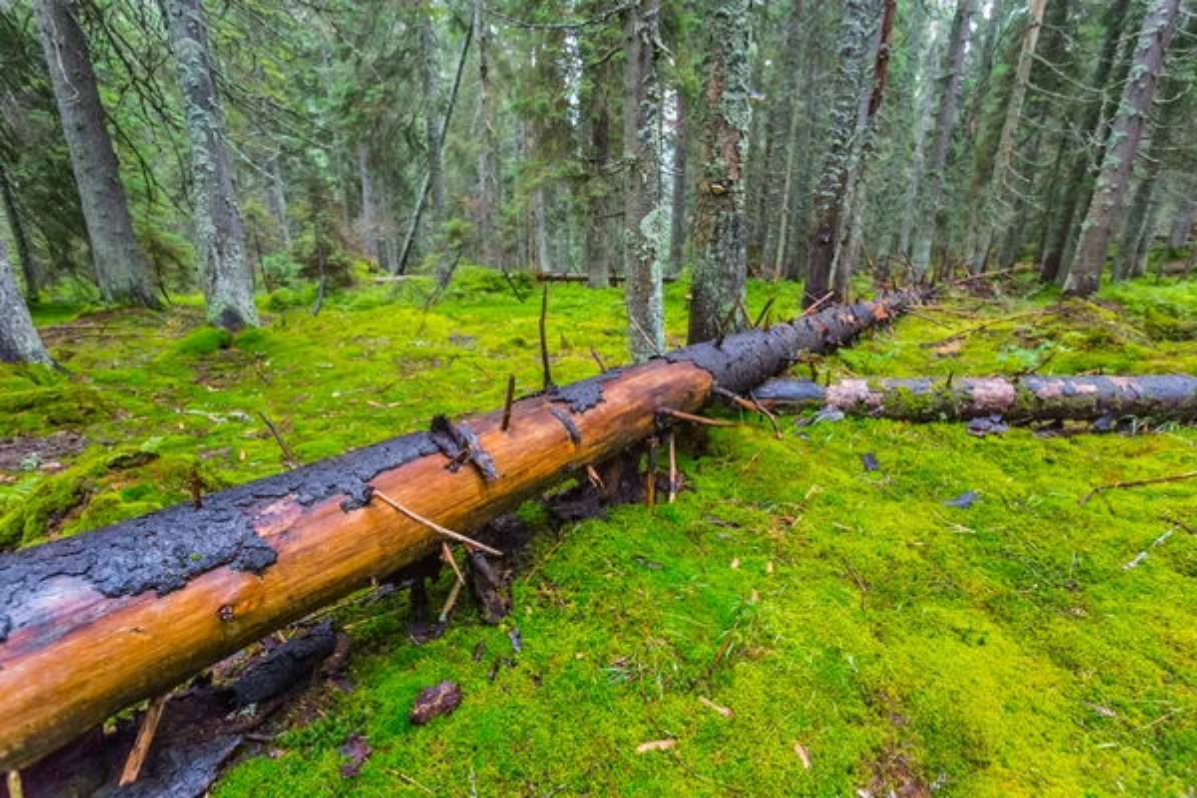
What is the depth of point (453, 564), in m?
1.945
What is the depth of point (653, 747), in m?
1.643
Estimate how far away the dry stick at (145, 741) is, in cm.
134.8
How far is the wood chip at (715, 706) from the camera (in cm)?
176.5
